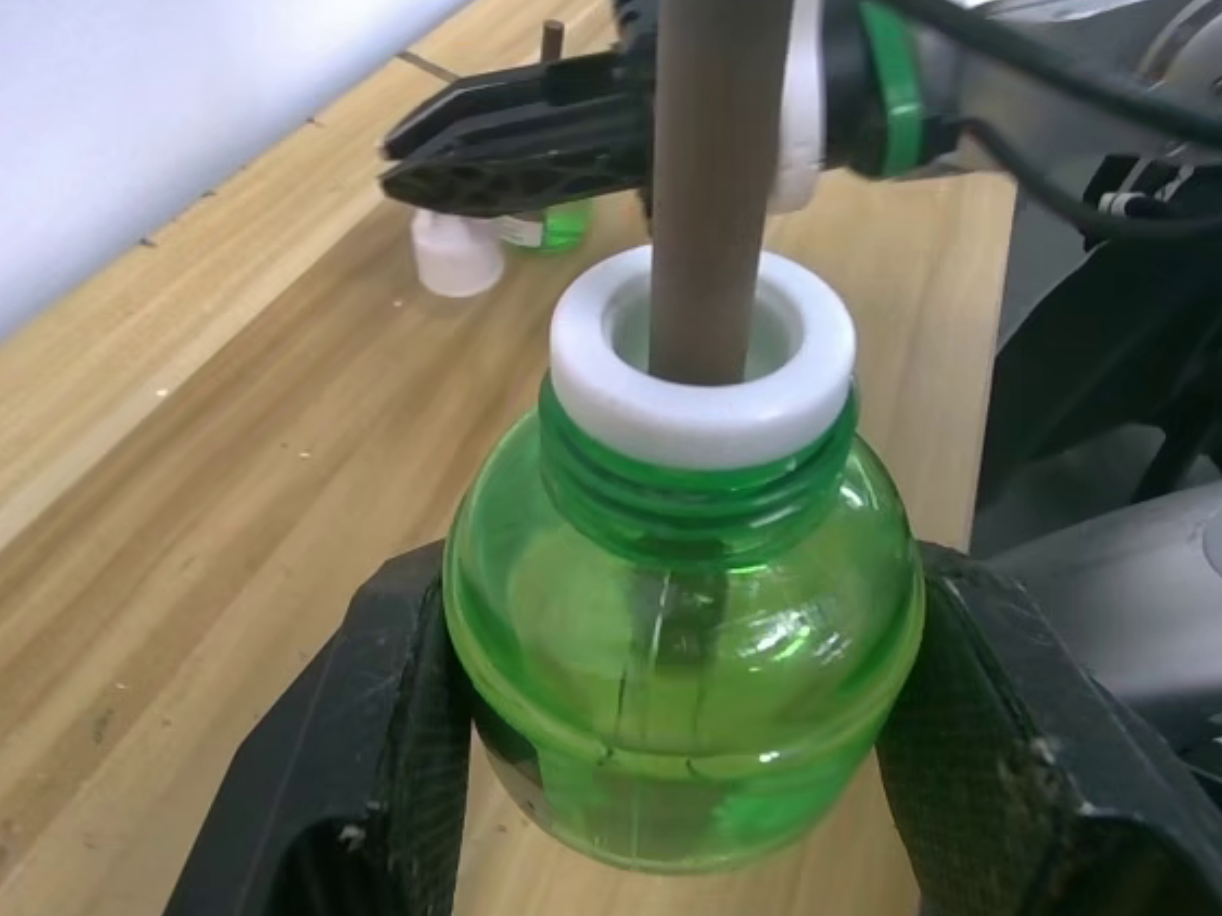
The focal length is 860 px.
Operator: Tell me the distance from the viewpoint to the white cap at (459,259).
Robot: About 27.9 cm from the camera.
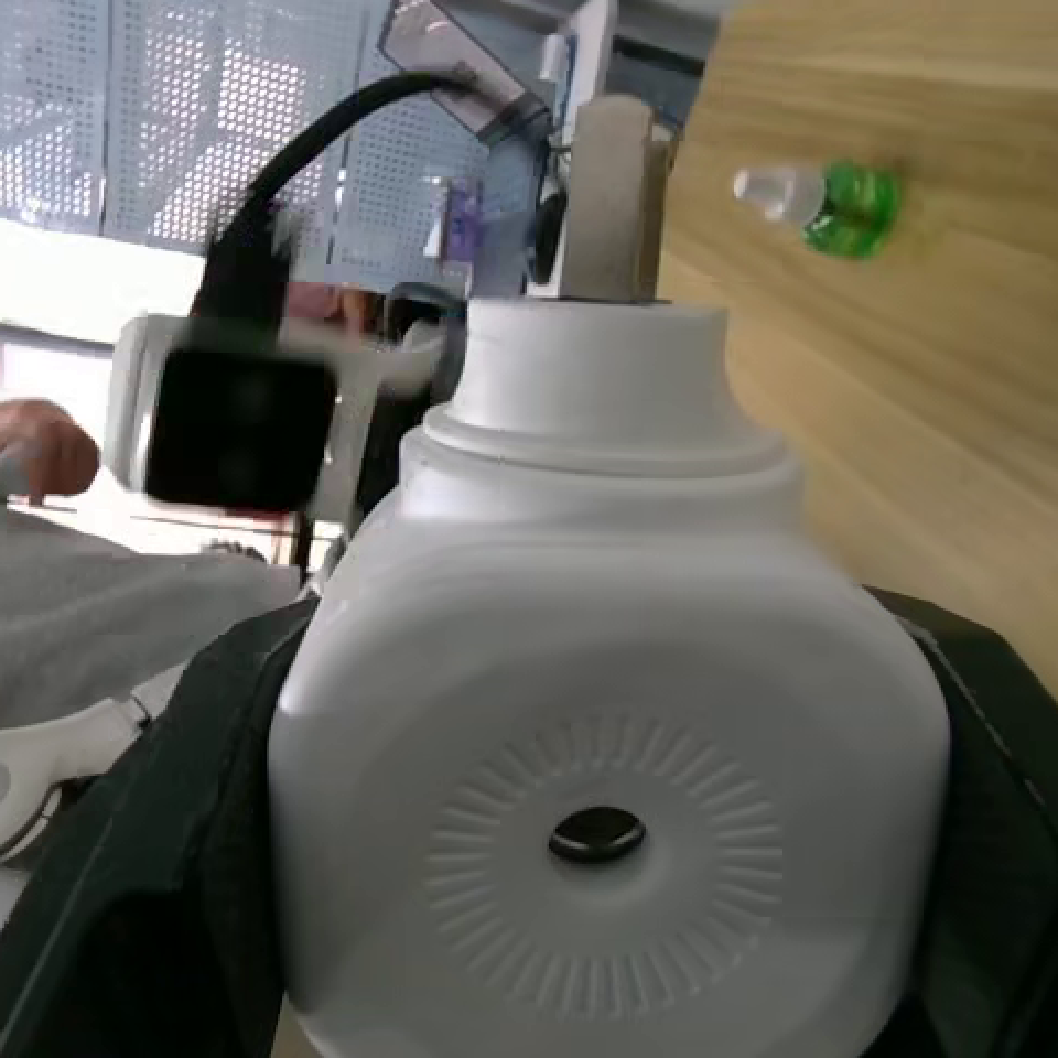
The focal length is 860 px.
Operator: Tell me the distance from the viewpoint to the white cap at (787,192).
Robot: About 40.9 cm from the camera.
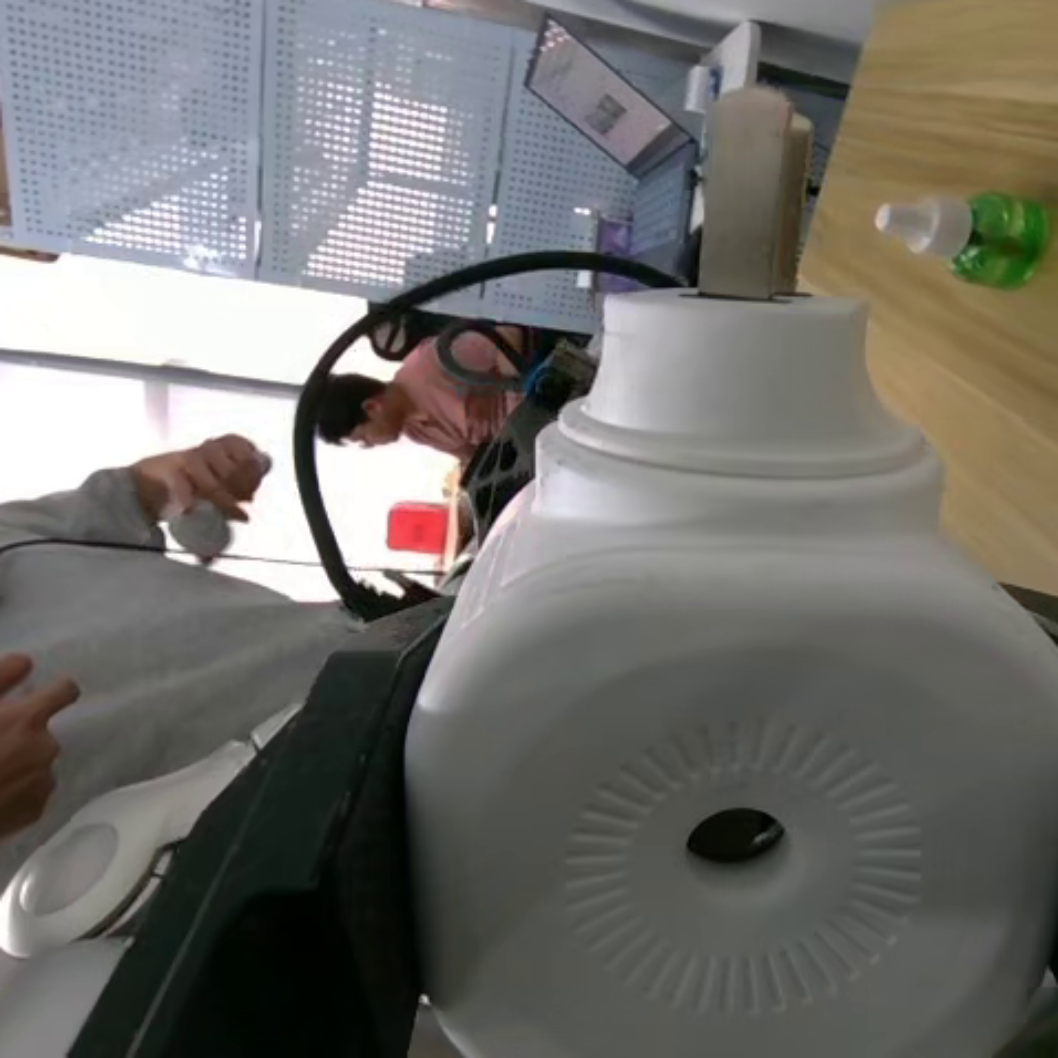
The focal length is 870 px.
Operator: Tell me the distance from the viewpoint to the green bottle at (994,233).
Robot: About 40.7 cm from the camera.
